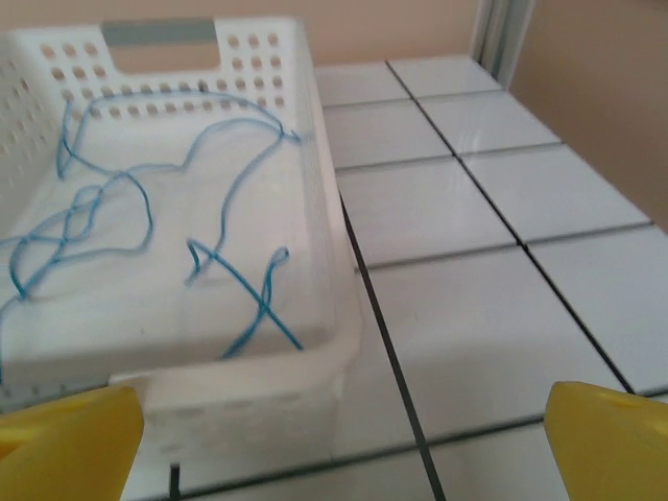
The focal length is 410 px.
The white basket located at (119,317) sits 16.4 cm from the gripper's fingertips.
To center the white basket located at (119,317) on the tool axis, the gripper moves 11.4 cm to the left and 5.2 cm down.
